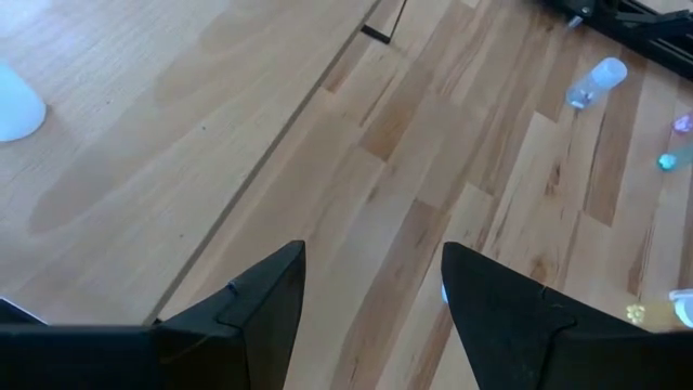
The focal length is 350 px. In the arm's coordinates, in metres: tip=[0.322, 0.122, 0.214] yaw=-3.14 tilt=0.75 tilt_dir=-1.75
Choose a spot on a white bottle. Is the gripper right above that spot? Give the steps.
White bottle: pixel (23, 107)
Where the gripper would land: (320, 313)
Gap right in the image ≈ -0.170 m
Gap up in the image ≈ 0.087 m
Image right, in the arm's axes = (cos(yaw), sin(yaw)) = (cos(-3.14), sin(-3.14)) = (-1.000, -0.002)
Image up, in the arm's axes = (-sin(yaw), cos(yaw)) = (0.002, -1.000)
Move = gap right · image right + gap up · image up = -0.170 · (-1.000, -0.002) + 0.087 · (0.002, -1.000) = (0.170, -0.087) m
New position = tip + move = (0.322, 0.122) + (0.170, -0.087) = (0.492, 0.035) m
Distance to move = √(0.170² + (-0.087)²) = 0.191 m
Lined up (within 0.02 m)? 0.191 ≥ 0.02, so no
